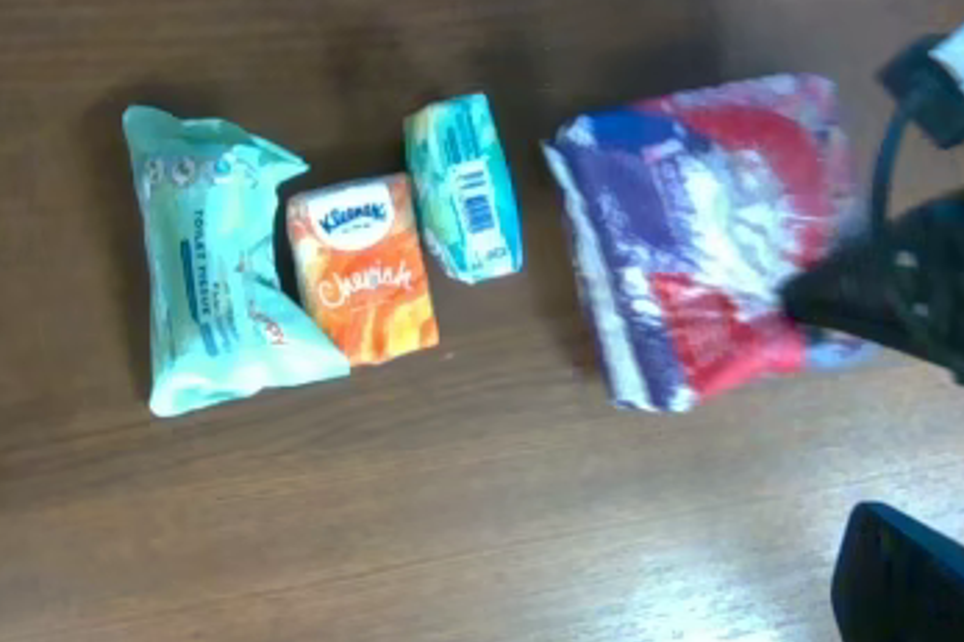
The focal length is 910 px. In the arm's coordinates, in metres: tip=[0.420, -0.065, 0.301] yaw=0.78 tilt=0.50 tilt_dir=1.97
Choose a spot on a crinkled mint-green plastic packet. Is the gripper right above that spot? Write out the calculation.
Crinkled mint-green plastic packet: at (243, 346)
Spot straight below the gripper: (259, 328)
Offset right in the picture: about -0.007 m
Offset up in the picture: about -0.007 m
Picture right, in the arm's axes = (cos(yaw), sin(yaw)) = (cos(0.78), sin(0.78)) = (0.711, 0.703)
Picture up, in the arm's axes = (-sin(yaw), cos(yaw)) = (-0.703, 0.711)
Move = offset right * picture right + offset up * picture up = -0.007 * (0.711, 0.703) + (-0.007) * (-0.703, 0.711) = (0.000, -0.010) m
Target = tip + move = (0.420, -0.065) + (0.000, -0.010) = (0.420, -0.075) m
Length of the move = sqrt(0.000^2 + (-0.010)^2) = 0.010 m
Lined up (within 0.02 m)? 0.010 < 0.02, so yes
